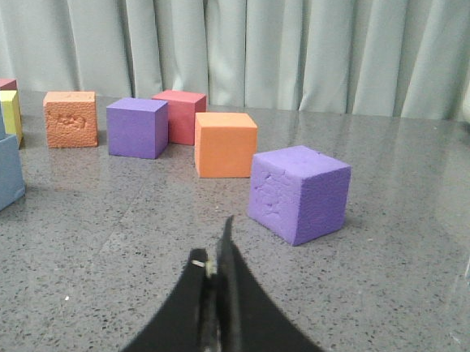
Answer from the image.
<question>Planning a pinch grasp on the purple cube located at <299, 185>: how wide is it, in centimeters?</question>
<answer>7.9</answer>
